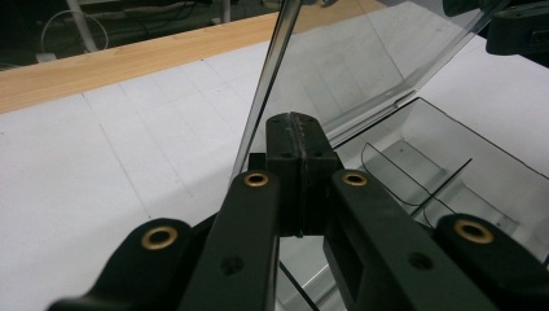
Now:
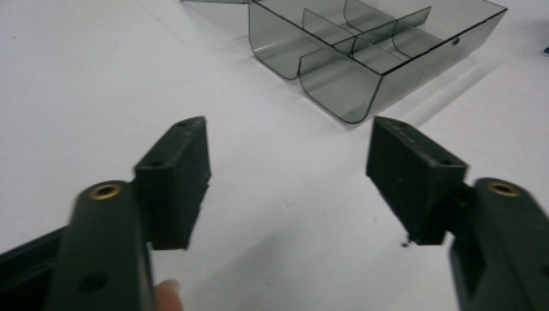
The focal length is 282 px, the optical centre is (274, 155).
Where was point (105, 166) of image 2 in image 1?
out of view
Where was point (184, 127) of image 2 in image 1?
on the gripper
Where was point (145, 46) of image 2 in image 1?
[98, 229]
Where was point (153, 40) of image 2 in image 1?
[110, 217]
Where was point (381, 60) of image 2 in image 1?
hidden
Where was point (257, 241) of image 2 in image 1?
out of view
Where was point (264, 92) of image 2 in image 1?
out of view
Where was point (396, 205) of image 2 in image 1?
on the gripper
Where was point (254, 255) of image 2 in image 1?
out of view
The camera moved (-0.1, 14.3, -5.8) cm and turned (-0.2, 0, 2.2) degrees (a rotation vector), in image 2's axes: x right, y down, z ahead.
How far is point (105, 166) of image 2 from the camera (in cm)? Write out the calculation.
Match in image 1: out of view, so can't triangulate
Estimated depth ≈ 15.3 cm
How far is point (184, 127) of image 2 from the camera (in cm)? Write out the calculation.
Match in image 1: it moves with the camera, so can't triangulate
Estimated depth ≈ 9.5 cm
